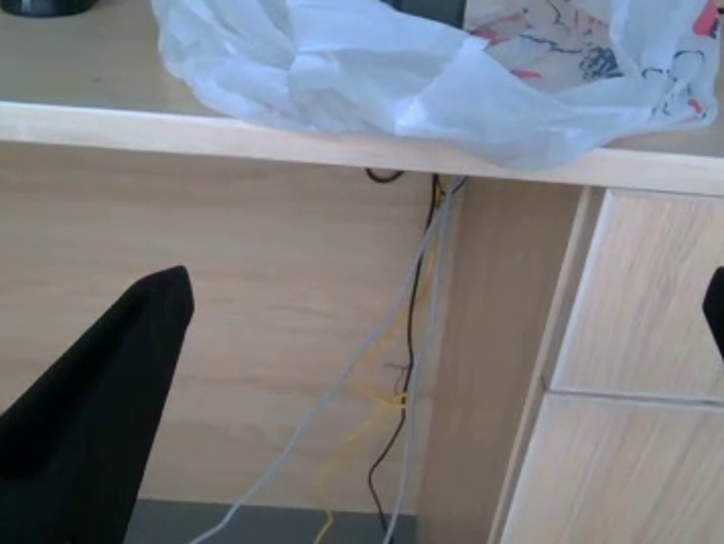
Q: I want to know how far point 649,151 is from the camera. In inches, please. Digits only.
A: 11.7
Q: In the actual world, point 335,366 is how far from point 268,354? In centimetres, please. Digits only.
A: 10.1
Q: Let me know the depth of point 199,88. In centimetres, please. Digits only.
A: 30.7
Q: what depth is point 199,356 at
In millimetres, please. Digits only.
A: 1005
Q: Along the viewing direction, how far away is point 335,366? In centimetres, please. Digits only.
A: 99.2
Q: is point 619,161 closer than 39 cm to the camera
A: yep
